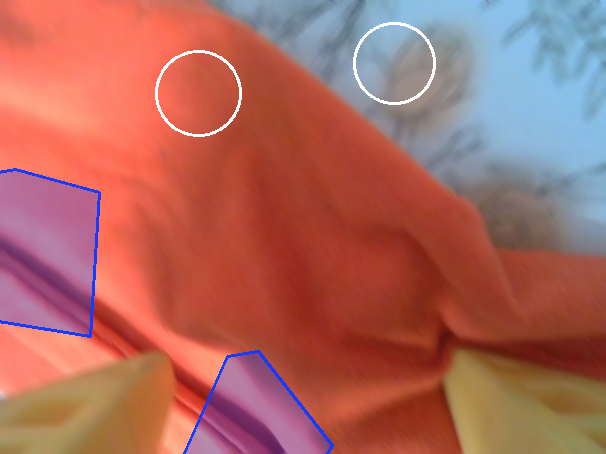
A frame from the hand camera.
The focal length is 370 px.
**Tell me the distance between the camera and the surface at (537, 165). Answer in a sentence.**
From the lens, the surface at (537, 165) is about 7.9 centimeters away.

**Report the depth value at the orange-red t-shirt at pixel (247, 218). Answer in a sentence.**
Measured from the camera, the orange-red t-shirt at pixel (247, 218) is 9.5 centimeters away.

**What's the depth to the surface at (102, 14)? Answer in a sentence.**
In camera coordinates, the surface at (102, 14) has a depth of 9.4 centimeters.

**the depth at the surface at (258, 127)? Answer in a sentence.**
Along the camera's viewing axis, the surface at (258, 127) is 9.1 centimeters out.

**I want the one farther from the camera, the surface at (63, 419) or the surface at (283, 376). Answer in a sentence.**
Of the pair the surface at (63, 419) and the surface at (283, 376), the one farther out is the surface at (283, 376).

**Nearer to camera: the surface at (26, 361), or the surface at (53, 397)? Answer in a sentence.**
For the surface at (26, 361) versus the surface at (53, 397), closer to the camera is the surface at (53, 397).

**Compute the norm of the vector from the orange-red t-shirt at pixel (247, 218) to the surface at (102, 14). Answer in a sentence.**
Going straight from the orange-red t-shirt at pixel (247, 218) to the surface at (102, 14) covers 6.4 centimeters.

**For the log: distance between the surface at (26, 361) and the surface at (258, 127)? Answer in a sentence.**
The surface at (258, 127) lies at a distance from the surface at (26, 361) of about 12.4 centimeters.

